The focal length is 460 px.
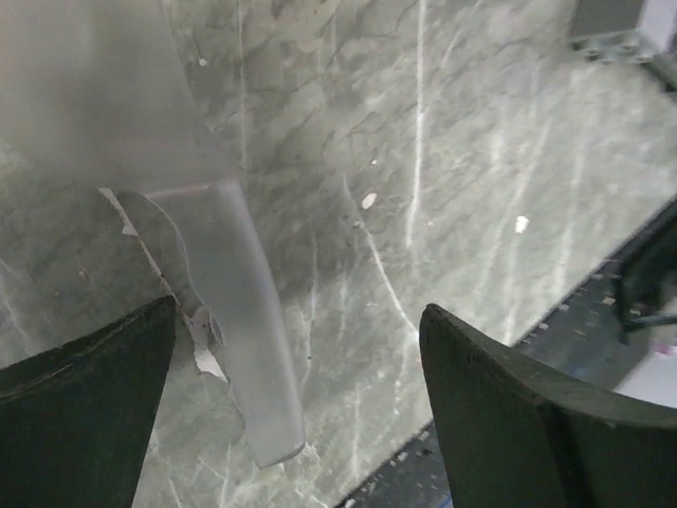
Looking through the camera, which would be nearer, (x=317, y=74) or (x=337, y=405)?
(x=317, y=74)

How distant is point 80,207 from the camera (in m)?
0.128

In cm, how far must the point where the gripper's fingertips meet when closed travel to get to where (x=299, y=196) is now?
4.5

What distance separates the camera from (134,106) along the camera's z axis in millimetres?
130

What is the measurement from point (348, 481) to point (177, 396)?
0.358ft

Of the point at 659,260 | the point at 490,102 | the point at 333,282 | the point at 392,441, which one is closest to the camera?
the point at 333,282

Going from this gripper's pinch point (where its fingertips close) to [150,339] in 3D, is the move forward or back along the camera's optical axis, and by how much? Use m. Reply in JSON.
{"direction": "back", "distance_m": 0.025}

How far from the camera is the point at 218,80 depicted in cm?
14.2

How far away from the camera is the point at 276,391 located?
0.186 metres

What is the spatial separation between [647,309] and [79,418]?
0.387m

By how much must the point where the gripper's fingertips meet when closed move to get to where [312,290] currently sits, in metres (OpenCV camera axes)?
(0.003, -0.004, 0.034)

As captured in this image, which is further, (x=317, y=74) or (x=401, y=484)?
(x=401, y=484)

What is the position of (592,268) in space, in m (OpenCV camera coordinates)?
(0.167, 0.009, 0.308)

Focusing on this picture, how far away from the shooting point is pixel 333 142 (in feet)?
0.562

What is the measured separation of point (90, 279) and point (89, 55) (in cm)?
6.4

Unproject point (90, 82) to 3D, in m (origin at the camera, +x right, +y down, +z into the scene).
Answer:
(-0.068, -0.047, 0.122)

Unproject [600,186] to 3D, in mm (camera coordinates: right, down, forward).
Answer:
(161, -41, 288)

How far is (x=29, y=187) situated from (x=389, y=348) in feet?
0.523

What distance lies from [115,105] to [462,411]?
0.123 meters

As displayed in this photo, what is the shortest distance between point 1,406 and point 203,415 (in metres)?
0.111

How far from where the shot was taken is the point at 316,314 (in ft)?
0.616

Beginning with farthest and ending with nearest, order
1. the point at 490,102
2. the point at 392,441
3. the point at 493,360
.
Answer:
the point at 392,441 → the point at 490,102 → the point at 493,360

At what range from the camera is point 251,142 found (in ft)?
0.501

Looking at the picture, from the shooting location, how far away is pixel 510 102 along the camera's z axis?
8.73 inches

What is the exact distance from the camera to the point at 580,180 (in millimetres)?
273

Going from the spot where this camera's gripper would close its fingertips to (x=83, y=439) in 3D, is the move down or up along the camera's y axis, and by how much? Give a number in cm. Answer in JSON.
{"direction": "down", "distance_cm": 1.9}

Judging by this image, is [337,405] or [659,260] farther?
[659,260]
